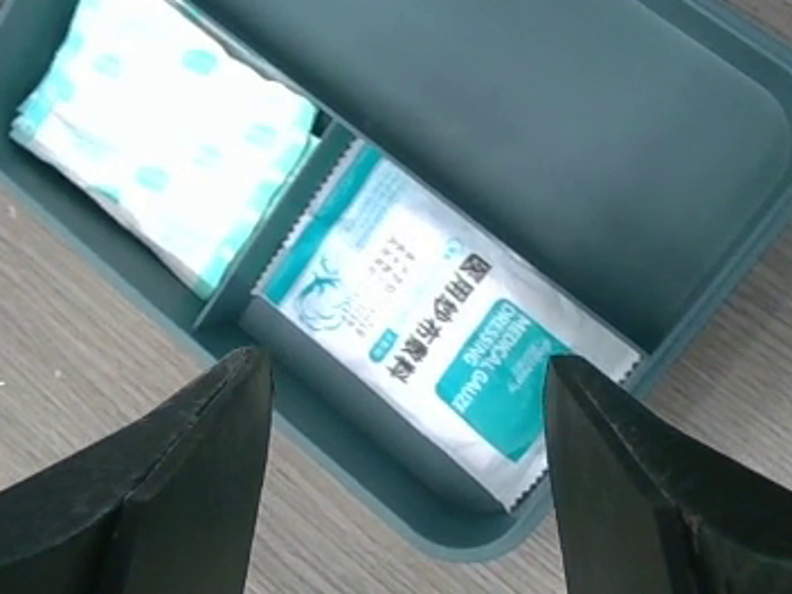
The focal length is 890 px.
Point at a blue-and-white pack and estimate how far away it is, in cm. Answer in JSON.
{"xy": [388, 277], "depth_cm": 25.6}
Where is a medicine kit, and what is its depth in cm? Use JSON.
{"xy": [543, 154], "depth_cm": 24.9}
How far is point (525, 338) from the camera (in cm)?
24.1
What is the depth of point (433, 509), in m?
0.249
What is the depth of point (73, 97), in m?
0.278
